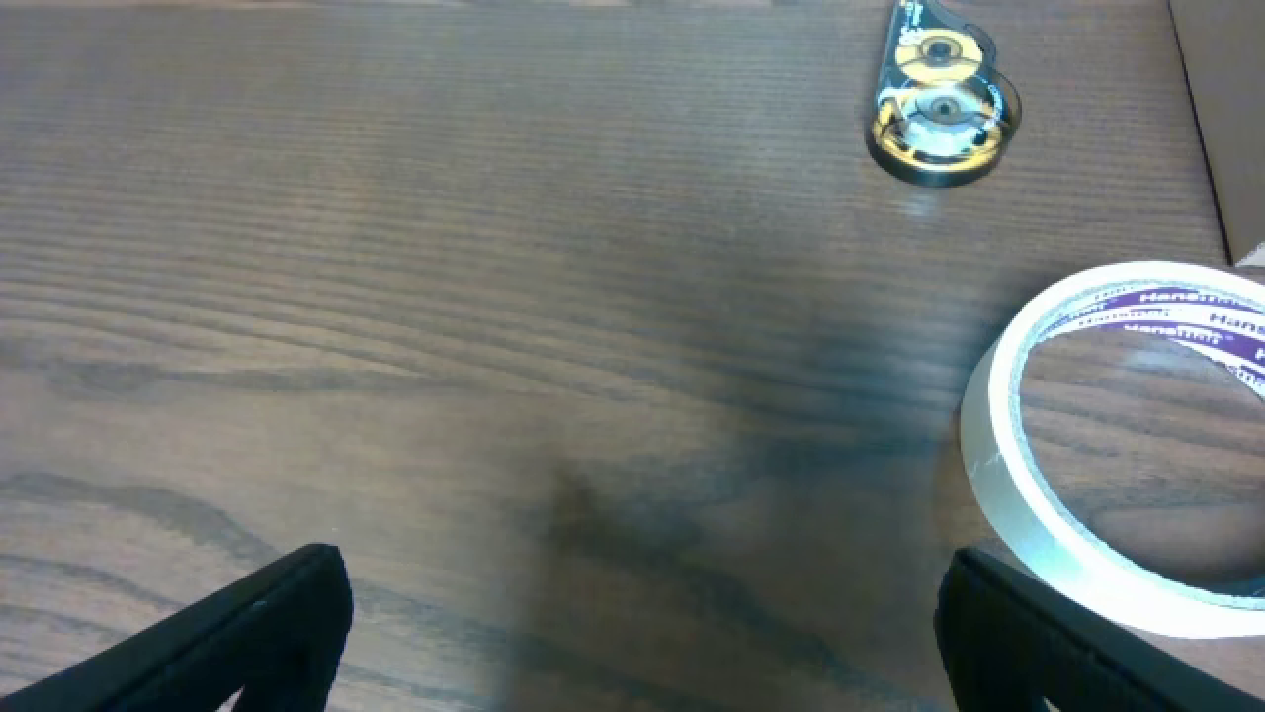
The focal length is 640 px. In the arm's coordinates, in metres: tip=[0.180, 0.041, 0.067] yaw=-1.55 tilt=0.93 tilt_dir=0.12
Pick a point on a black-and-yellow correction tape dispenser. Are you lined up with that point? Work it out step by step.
Black-and-yellow correction tape dispenser: at (945, 101)
Where the gripper would land, going straight down: (672, 624)
Gap right in the picture ≈ 0.095 m
Gap up in the picture ≈ 0.161 m
Picture right, in the arm's axes = (cos(yaw), sin(yaw)) = (cos(-1.55), sin(-1.55)) = (0.021, -1.000)
Picture up, in the arm's axes = (-sin(yaw), cos(yaw)) = (1.000, 0.021)
Move = gap right · picture right + gap up · picture up = 0.095 · (0.021, -1.000) + 0.161 · (1.000, 0.021) = (0.163, -0.092) m
Goal = tip + move = (0.180, 0.041) + (0.163, -0.092) = (0.343, -0.051) m
Length of the move = √(0.163² + (-0.092)²) = 0.187 m
Lined up (within 0.02 m)? 0.187 ≥ 0.02, so no
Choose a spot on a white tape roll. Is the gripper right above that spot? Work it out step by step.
White tape roll: at (1192, 305)
Where the gripper would land, going straight down: (672, 624)
Gap right in the picture ≈ 0.142 m
Gap up in the picture ≈ 0.076 m
Picture right, in the arm's axes = (cos(yaw), sin(yaw)) = (cos(-1.55), sin(-1.55)) = (0.021, -1.000)
Picture up, in the arm's axes = (-sin(yaw), cos(yaw)) = (1.000, 0.021)
Move = gap right · picture right + gap up · picture up = 0.142 · (0.021, -1.000) + 0.076 · (1.000, 0.021) = (0.079, -0.140) m
Goal = tip + move = (0.180, 0.041) + (0.079, -0.140) = (0.259, -0.099) m
Length of the move = √(0.079² + (-0.140)²) = 0.161 m
Lined up (within 0.02 m)? 0.161 ≥ 0.02, so no
